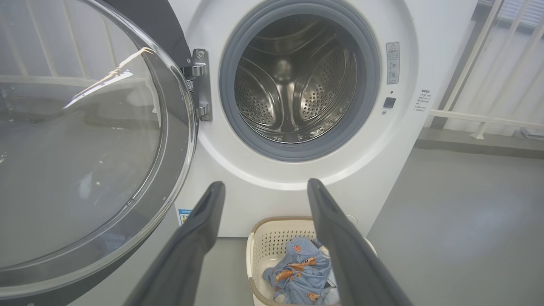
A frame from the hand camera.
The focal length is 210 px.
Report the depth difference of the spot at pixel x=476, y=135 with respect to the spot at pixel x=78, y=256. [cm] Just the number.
99.9
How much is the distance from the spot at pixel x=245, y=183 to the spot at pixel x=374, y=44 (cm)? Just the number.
40.3
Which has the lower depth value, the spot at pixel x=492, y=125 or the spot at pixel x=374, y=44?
spot at pixel x=374, y=44
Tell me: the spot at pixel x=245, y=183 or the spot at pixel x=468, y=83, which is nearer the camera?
spot at pixel x=245, y=183
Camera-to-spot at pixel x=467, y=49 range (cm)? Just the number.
107.5
